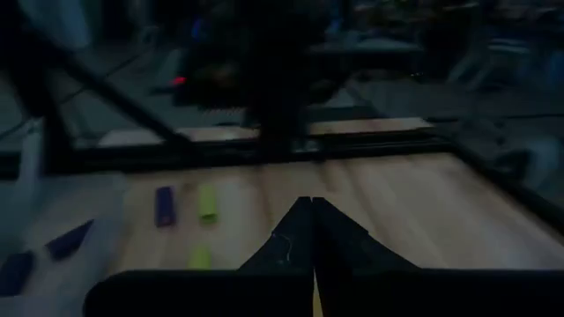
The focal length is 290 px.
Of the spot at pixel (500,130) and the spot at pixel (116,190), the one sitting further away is the spot at pixel (500,130).
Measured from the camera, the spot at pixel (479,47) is 235.8 cm away.
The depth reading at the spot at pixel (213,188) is 45.4 cm.
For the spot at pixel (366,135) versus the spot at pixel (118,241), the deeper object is the spot at pixel (366,135).
